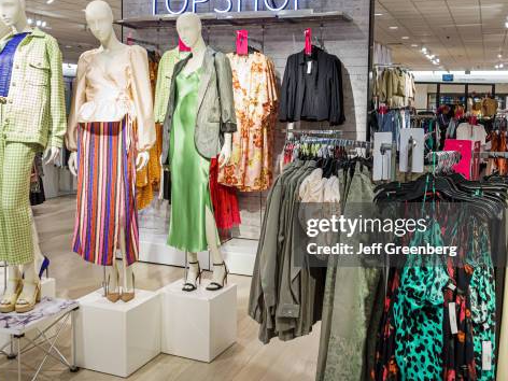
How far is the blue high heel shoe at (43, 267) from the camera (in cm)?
369.1
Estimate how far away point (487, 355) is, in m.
2.231
